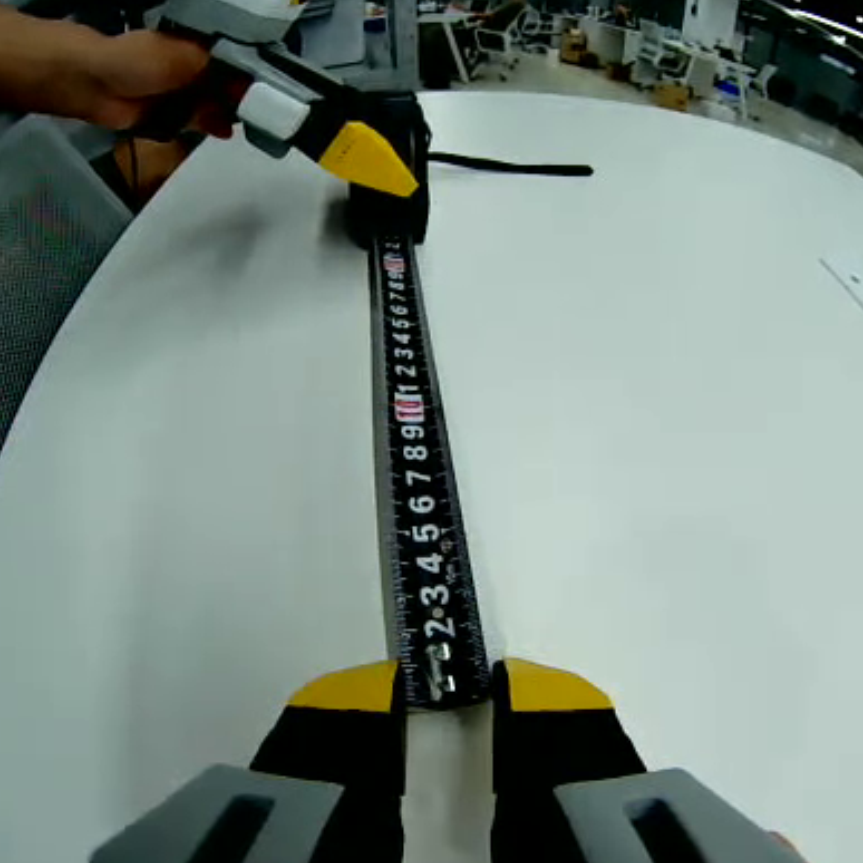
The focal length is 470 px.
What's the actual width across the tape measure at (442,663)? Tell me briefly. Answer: Measured across, the tape measure at (442,663) comes to 0.9 inches.
